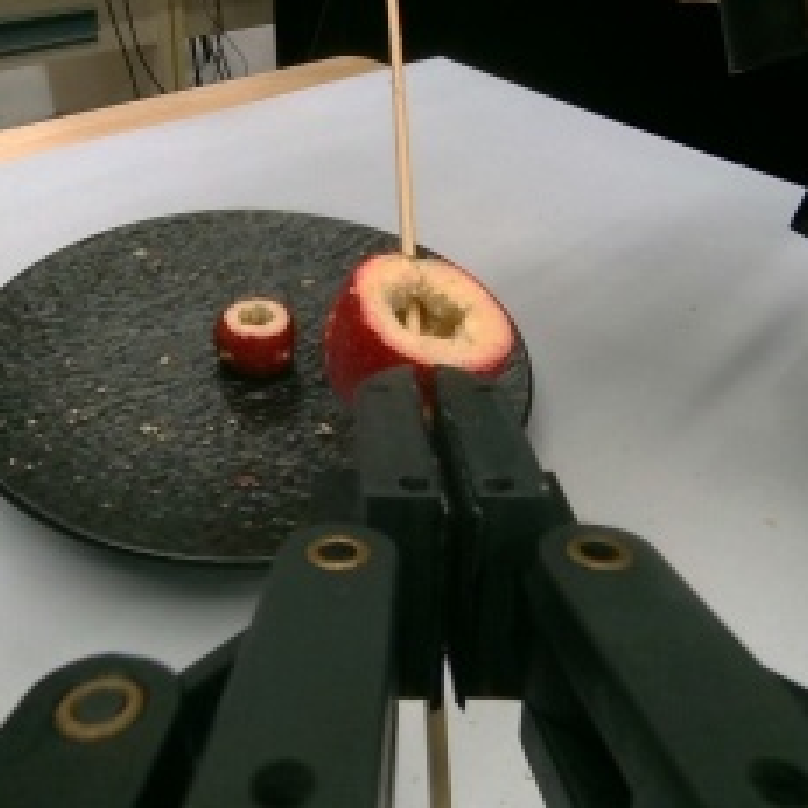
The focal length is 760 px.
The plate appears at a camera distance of 10 inches.
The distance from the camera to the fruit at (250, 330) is 11 inches.
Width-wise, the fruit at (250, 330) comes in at 1 inch.
